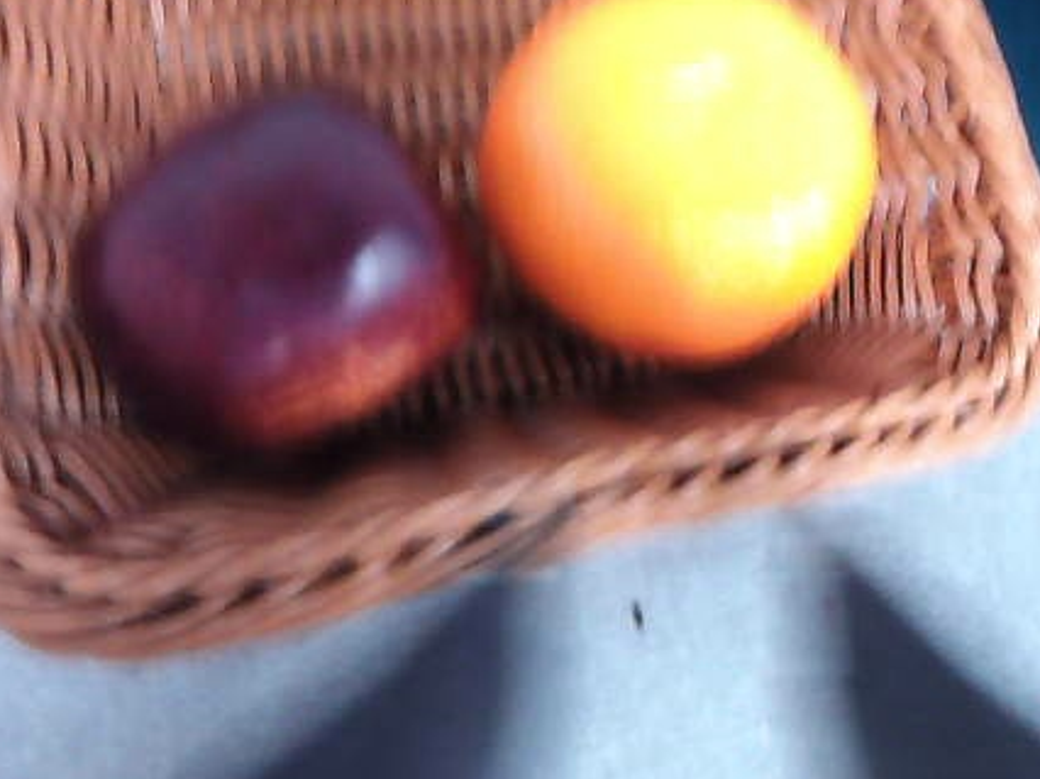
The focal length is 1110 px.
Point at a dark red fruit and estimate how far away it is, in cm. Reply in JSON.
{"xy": [277, 267], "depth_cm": 17.3}
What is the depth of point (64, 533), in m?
0.164
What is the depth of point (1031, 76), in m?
0.298
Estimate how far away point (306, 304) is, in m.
0.174
